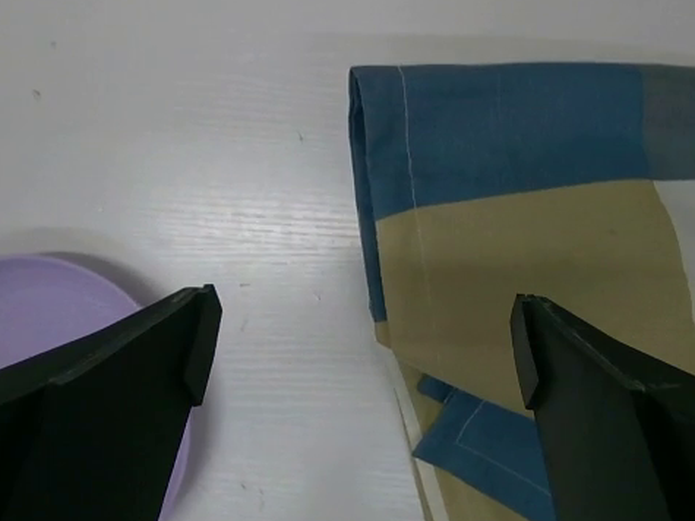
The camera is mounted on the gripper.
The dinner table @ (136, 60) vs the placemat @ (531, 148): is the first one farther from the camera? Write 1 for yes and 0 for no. 1
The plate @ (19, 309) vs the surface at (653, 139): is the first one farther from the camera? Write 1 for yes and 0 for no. 1
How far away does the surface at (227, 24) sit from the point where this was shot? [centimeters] 35
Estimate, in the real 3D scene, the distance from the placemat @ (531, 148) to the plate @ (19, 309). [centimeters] 32
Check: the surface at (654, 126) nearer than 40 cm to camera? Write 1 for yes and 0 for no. 1
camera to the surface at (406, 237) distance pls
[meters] 0.28
